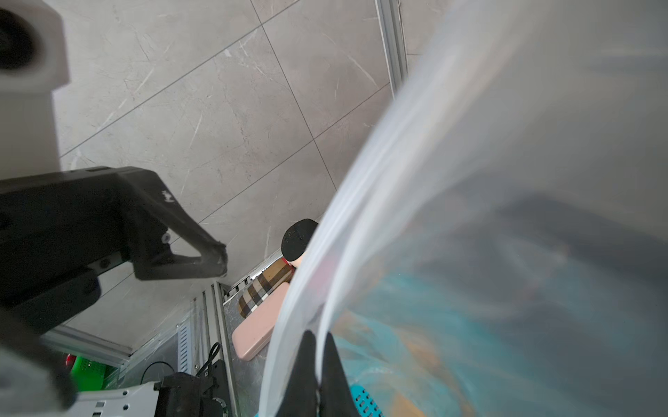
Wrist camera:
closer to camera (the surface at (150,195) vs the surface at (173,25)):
The surface at (150,195)
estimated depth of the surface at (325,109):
596 millimetres
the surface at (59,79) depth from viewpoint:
97 millimetres
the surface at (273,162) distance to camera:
598 millimetres
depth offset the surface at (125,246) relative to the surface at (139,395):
-194 millimetres
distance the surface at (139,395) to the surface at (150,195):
382 millimetres
